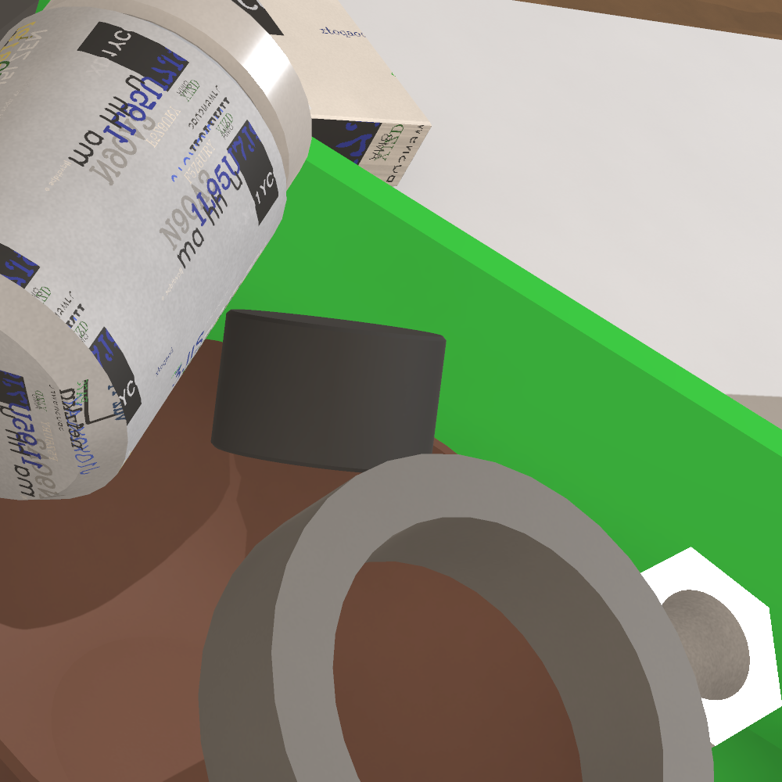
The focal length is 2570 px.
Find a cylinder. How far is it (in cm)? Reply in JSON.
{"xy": [325, 390], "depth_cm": 54.1}
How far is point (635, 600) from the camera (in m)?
0.501
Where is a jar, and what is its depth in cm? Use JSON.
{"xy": [127, 216], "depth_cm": 47.3}
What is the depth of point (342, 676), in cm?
58.3
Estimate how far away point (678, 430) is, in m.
0.617
